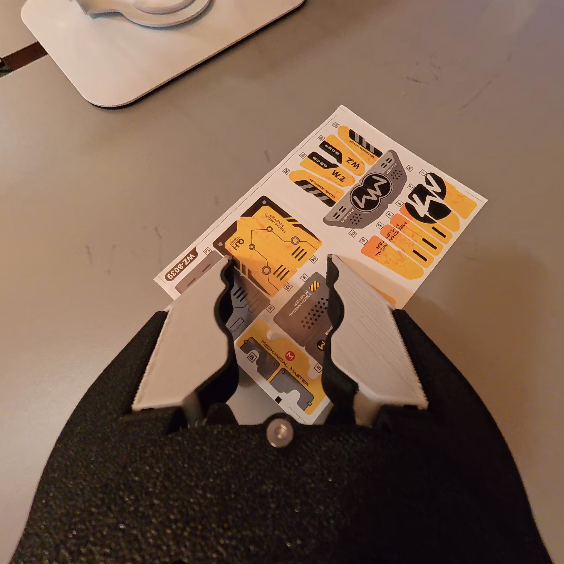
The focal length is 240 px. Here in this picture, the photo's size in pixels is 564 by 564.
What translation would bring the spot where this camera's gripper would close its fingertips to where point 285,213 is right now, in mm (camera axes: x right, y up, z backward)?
(2, 33, -12)

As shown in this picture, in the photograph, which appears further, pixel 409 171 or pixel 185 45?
pixel 185 45

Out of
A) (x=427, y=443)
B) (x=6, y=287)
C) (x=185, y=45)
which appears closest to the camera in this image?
(x=427, y=443)

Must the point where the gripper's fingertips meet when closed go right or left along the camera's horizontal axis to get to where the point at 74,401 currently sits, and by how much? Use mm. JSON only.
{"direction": "left", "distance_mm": 118}

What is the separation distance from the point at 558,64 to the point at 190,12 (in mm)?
313

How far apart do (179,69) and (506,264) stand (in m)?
0.285

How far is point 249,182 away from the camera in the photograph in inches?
6.73

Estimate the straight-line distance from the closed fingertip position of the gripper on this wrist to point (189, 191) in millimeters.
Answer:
84

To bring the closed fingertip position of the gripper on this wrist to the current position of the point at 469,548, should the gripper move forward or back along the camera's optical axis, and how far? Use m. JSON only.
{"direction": "back", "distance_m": 0.115}

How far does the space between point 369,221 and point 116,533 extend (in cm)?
17.3

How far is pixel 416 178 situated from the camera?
6.72 inches

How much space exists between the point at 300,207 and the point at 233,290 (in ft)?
0.243

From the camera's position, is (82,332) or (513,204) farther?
(513,204)

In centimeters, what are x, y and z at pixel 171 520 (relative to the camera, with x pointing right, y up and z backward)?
(-1.9, -4.1, -4.0)

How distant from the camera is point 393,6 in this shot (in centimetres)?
21.7

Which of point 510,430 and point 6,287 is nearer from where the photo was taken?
point 510,430

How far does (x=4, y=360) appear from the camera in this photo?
0.459 feet

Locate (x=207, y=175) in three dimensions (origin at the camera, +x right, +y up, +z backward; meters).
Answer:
(-0.054, 0.078, -0.173)

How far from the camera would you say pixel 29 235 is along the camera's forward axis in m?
0.161

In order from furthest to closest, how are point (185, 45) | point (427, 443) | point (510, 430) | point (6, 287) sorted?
point (185, 45) → point (6, 287) → point (510, 430) → point (427, 443)

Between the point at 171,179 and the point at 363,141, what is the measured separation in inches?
5.74

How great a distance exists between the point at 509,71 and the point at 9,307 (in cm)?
40.7

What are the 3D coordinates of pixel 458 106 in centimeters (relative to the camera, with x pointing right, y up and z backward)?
(14.0, 13.8, -18.7)

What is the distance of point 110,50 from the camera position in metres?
0.200

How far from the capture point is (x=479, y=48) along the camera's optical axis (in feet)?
0.663

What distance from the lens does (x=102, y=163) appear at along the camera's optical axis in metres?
0.176

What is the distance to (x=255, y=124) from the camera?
184 millimetres
